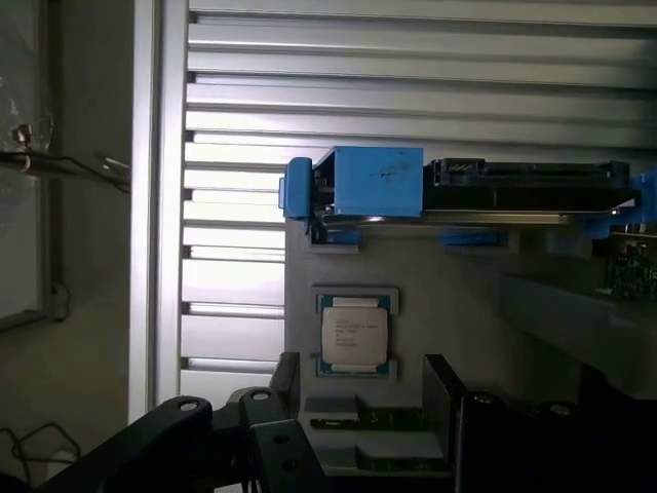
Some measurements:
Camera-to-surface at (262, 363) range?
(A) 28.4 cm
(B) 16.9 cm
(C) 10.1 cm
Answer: (A)
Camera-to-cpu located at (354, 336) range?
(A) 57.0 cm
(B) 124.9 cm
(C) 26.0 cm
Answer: (C)
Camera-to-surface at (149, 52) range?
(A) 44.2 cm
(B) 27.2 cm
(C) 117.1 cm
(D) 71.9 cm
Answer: (B)
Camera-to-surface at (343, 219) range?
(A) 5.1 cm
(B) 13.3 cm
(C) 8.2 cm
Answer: (B)
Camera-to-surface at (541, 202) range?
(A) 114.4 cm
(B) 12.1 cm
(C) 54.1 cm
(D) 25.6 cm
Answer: (B)
